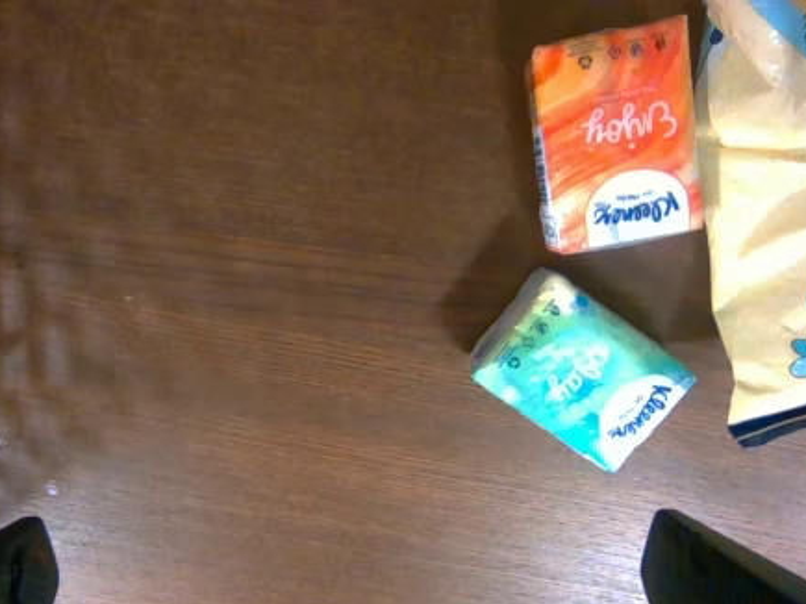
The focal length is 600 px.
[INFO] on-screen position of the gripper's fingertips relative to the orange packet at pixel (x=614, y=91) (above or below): below
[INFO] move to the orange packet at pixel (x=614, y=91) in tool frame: right: 9.2 cm, then up: 5.7 cm, then forward: 15.6 cm
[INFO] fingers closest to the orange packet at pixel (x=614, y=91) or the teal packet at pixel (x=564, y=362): the teal packet
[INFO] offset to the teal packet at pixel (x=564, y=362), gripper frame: right: 8.2 cm, then down: 4.1 cm, then forward: 13.6 cm
